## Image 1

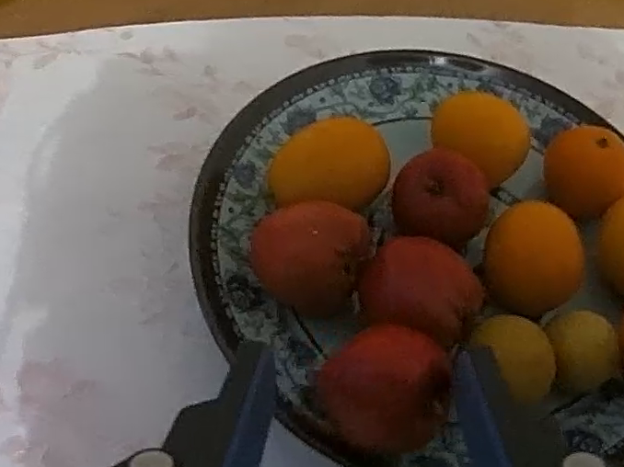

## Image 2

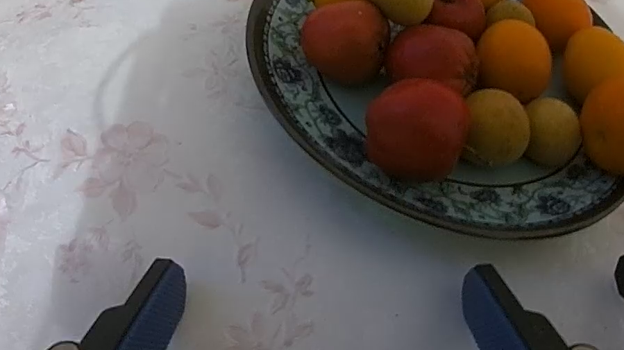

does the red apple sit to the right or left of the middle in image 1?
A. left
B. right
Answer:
B
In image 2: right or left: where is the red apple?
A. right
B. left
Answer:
A
